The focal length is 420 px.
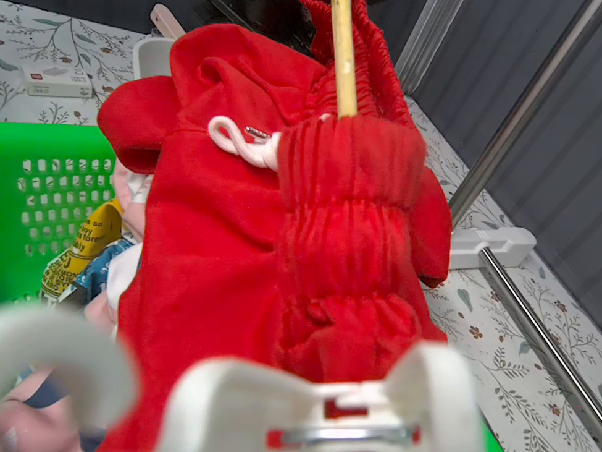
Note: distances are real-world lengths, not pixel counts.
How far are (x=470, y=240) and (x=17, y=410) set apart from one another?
0.43 meters

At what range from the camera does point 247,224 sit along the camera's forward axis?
0.16m

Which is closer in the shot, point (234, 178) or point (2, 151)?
point (234, 178)

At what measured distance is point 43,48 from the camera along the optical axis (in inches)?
20.24

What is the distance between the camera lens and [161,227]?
176 mm

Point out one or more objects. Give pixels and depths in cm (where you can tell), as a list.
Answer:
- red shorts (236, 239): 16.5 cm
- white clothespin (236, 443)

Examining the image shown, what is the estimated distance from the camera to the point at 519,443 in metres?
0.35

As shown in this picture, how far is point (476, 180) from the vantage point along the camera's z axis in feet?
1.34

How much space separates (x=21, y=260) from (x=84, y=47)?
12.88 inches

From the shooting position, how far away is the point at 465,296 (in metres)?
0.47

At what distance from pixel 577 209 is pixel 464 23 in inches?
16.37

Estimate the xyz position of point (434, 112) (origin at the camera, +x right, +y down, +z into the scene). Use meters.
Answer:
(0.288, -0.225, 0.863)

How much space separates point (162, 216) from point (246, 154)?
0.139 ft

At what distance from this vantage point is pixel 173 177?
17.9 centimetres

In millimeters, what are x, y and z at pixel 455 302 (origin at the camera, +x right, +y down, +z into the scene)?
(181, 83, 457)

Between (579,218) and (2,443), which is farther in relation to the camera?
(579,218)

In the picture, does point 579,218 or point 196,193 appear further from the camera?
point 579,218

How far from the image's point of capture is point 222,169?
0.17 m
